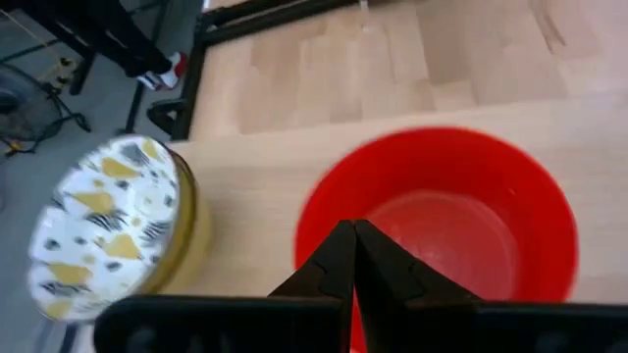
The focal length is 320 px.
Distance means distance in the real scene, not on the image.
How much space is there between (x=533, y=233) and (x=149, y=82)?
102.12 inches

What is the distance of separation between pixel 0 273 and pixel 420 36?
2857 millimetres

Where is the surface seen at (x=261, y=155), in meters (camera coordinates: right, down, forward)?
(-0.048, -0.022, 0.279)

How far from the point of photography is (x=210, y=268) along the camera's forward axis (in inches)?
9.62

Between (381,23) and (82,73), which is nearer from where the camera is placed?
(381,23)

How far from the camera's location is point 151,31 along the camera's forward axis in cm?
269.5

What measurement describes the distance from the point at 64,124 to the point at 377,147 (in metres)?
3.214

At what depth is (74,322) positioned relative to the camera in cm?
17.5

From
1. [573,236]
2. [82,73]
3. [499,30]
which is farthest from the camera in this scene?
[82,73]

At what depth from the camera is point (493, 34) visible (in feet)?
1.398

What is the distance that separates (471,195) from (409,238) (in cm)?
4.4

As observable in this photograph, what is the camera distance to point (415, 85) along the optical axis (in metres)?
0.430

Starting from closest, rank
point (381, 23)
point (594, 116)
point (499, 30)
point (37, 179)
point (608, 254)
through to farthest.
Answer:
1. point (608, 254)
2. point (594, 116)
3. point (499, 30)
4. point (381, 23)
5. point (37, 179)

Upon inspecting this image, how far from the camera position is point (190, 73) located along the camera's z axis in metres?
0.582

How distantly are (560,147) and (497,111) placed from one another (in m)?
0.047

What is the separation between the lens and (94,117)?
2464 millimetres

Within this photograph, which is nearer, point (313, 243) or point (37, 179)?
point (313, 243)

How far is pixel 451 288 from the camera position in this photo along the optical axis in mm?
61

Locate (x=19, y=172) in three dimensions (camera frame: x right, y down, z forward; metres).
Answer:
(-2.373, -0.063, 2.505)

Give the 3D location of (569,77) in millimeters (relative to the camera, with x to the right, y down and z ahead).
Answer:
(295, -119, 367)

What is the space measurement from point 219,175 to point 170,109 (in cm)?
32.6

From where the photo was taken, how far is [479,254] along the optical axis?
17.5cm

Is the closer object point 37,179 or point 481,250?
point 481,250
